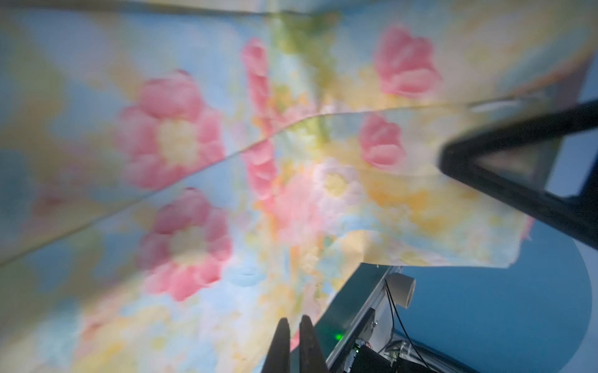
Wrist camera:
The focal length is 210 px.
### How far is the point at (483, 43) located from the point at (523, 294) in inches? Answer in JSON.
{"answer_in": 21.9}

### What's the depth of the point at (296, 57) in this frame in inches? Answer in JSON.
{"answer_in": 4.9}

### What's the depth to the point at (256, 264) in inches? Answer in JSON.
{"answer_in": 5.4}

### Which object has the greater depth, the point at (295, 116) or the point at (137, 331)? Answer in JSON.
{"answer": "point at (295, 116)"}

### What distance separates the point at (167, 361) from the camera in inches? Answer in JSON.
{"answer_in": 4.3}

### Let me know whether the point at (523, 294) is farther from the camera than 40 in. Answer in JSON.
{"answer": false}

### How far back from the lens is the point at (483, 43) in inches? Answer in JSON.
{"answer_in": 3.6}

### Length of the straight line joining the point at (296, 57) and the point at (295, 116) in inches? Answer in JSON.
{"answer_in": 1.2}

